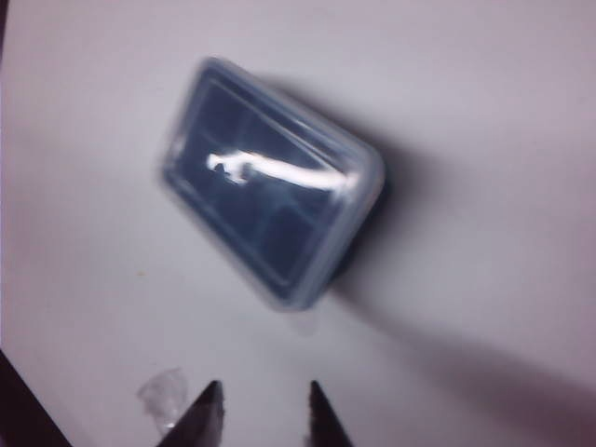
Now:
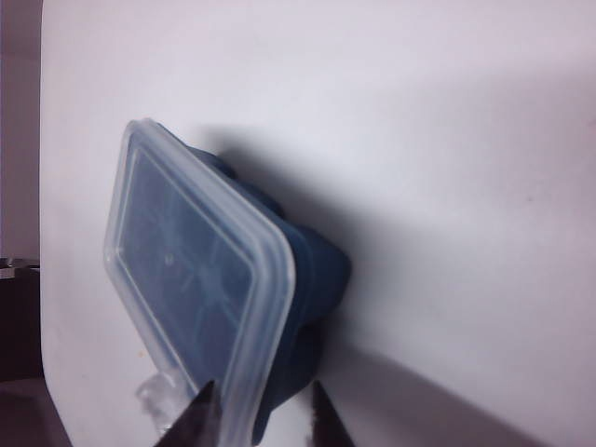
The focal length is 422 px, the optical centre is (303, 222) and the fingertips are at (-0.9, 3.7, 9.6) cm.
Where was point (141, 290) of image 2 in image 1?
[202, 196]
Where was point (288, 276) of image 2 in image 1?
[378, 181]
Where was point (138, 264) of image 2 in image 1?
[200, 174]
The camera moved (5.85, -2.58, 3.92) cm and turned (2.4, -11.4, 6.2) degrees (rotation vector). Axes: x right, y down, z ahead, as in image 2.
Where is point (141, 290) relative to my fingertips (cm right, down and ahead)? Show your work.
In image 1: (202, 196)
Lens distortion: small
With the camera's turn undone = (202, 196) rotated by (-2.4, 11.4, -6.2) degrees = (287, 220)
Shift in x = 287 - 141 = 146 px
Pixels from centre = 287 - 303 = -16 px
Depth = (focal length * move right - pixels from centre * move ahead) / shift = (422 * 5.85 - (-16) * 3.92) / 146 = (2468.7 - (-62.72)) / 146 = 2531.42 / 146 = 17.3 cm
Right of the camera = (x - centre x) * depth / focal length = (141 - 303) * 17.3 / 422 = -6.6 cm
Down from the camera = (y - centre y) * depth / focal length = (290 - 222) * 17.3 / 422 = 2.8 cm
Offset = (right, down, depth) - fingertips = (-6.6, 2.8, 17.3) - (-0.9, 3.7, 9.6) = (-5.7, -0.9, 7.7) cm
Would closing now pinch that exact spot? no
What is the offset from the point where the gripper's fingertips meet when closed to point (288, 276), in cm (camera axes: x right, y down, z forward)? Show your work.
In image 1: (378, 181)
Lens distortion: small
With the camera's turn undone = (378, 181) rotated by (-2.4, 11.4, -6.2) degrees = (464, 184)
Shift in x = 464 - 288 = 176 px
Pixels from centre = 464 - 303 = 161 px
Depth = (focal length * move right - pixels from centre * move ahead) / shift = (422 * 5.85 - 161 * 3.92) / 176 = (2468.7 - 631.12) / 176 = 1837.58 / 176 = 10.4 cm
Right of the camera = (x - centre x) * depth / focal length = (288 - 303) * 10.4 / 422 = -0.4 cm
Down from the camera = (y - centre y) * depth / focal length = (276 - 222) * 10.4 / 422 = 1.3 cm
Offset = (right, down, depth) - fingertips = (-0.4, 1.3, 10.4) - (-0.9, 3.7, 9.6) = (0.5, -2.4, 0.8) cm
Would closing now pinch that exact spot? no
